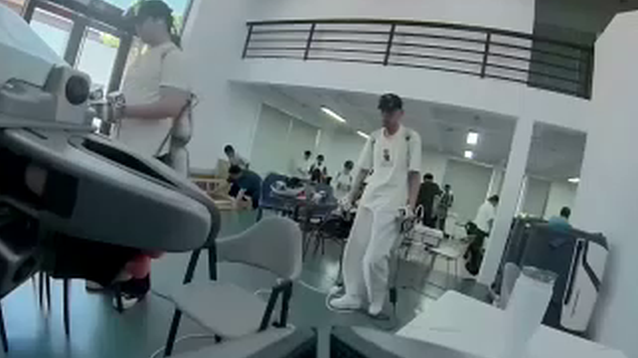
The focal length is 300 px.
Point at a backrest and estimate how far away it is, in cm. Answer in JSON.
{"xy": [271, 245], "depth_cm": 146.0}
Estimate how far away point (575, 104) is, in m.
3.26
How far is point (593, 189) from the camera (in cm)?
271.7
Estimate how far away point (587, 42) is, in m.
3.35
